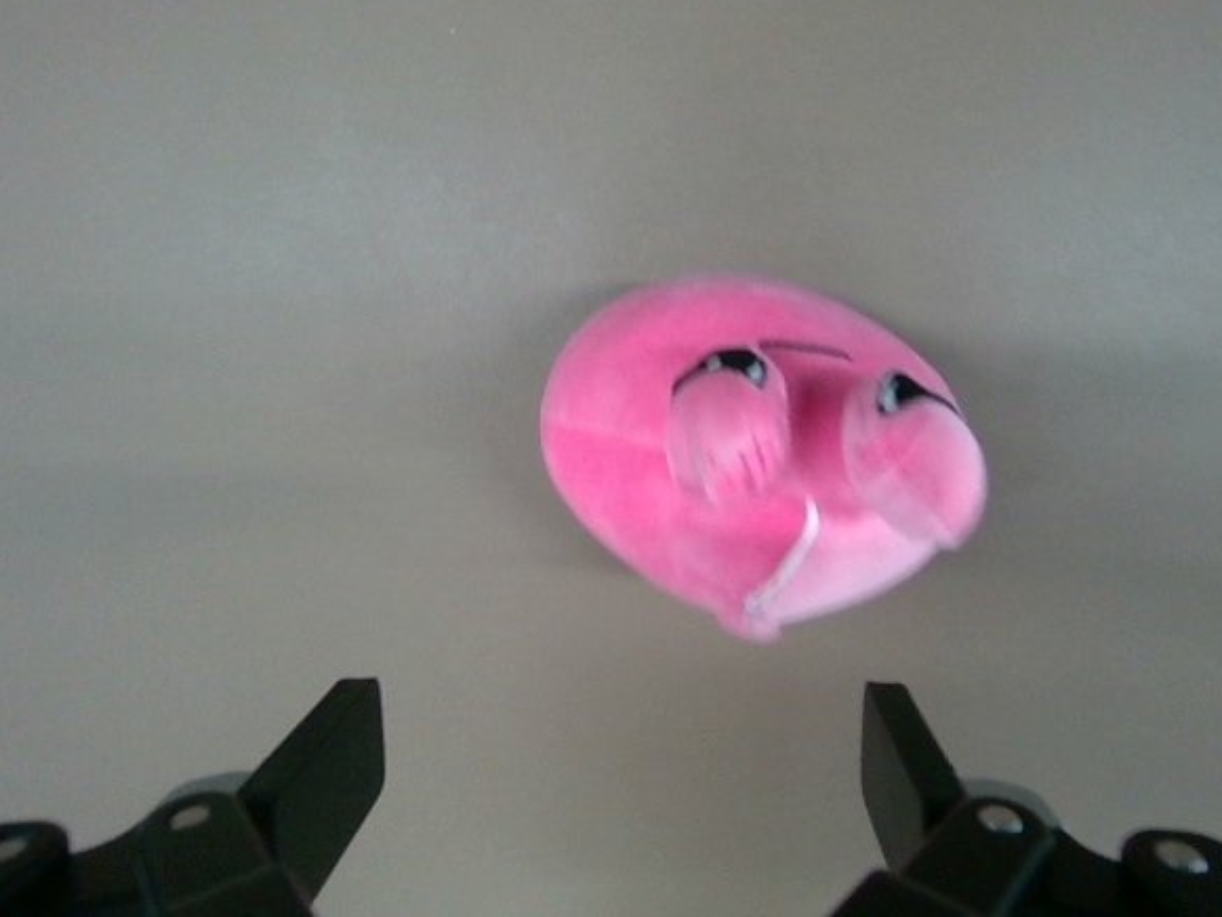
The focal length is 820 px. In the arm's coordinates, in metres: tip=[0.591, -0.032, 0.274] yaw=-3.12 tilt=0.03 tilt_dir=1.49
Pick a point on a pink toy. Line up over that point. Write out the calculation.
Pink toy: at (747, 438)
Going straight down, the gripper lands at: (649, 529)
Offset right in the picture ≈ 0.034 m
Offset up in the picture ≈ 0.045 m
Picture right, in the arm's axes = (cos(yaw), sin(yaw)) = (cos(-3.12), sin(-3.12)) = (-1.000, -0.022)
Picture up, in the arm's axes = (-sin(yaw), cos(yaw)) = (0.022, -1.000)
Move = offset right × picture right + offset up × picture up = 0.034 × (-1.000, -0.022) + 0.045 × (0.022, -1.000) = (-0.033, -0.046) m
Goal = tip + move = (0.591, -0.032) + (-0.033, -0.046) = (0.558, -0.078) m
Distance to move = √((-0.033)² + (-0.046)²) = 0.057 m
Lined up to begin with (within 0.02 m)? 0.057 ≥ 0.02, so no
